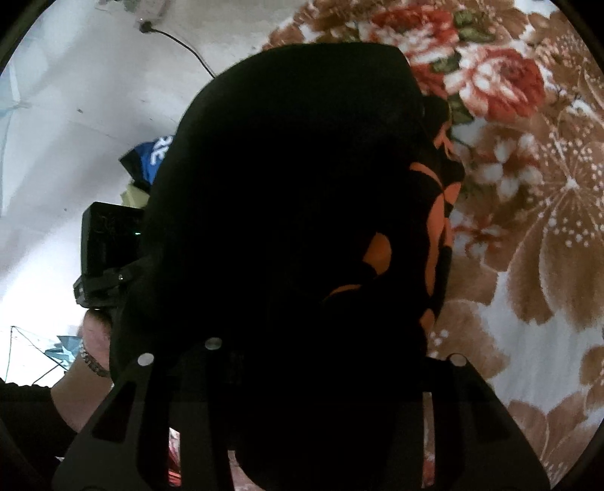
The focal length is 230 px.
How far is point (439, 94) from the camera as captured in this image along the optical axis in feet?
0.599

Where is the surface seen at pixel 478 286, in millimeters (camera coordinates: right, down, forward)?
(133, 32, 135)

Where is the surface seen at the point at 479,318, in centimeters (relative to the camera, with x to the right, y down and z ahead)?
(13.1, 5.4, 12.8)

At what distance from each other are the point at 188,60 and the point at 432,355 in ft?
2.978

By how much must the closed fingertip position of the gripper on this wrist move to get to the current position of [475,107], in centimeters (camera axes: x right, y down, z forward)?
(17.1, -17.3, 2.2)

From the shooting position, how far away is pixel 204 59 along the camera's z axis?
0.510 meters

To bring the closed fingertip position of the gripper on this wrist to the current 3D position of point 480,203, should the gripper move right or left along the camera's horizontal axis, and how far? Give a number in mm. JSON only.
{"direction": "right", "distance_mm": 146}

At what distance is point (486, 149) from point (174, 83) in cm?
93.6

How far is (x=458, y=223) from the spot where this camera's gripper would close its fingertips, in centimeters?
14.2

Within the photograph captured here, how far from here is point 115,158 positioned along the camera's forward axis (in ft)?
3.163

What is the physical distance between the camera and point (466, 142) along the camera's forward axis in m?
0.161

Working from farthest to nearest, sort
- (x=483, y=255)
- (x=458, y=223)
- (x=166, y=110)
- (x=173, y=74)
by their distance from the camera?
(x=166, y=110) > (x=173, y=74) > (x=458, y=223) > (x=483, y=255)

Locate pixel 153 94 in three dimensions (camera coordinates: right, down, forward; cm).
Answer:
(-60.4, -60.8, 64.8)

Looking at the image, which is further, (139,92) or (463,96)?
(139,92)

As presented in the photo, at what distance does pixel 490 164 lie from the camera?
142mm

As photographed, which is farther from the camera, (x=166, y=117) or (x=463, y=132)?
(x=166, y=117)

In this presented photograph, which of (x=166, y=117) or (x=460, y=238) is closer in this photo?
(x=460, y=238)

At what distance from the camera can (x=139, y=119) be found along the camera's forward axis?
799 mm

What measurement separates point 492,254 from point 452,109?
0.153m

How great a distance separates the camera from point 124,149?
104.6 centimetres

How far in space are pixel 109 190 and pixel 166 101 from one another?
2.497ft

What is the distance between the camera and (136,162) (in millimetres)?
812

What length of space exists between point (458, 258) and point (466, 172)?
7.8 cm

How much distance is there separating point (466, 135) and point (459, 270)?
130 millimetres

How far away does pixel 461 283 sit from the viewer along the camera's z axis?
0.146m

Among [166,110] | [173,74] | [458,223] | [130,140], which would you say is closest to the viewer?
[458,223]

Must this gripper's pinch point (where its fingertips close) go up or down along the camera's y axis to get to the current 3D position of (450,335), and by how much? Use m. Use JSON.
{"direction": "down", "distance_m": 0.032}
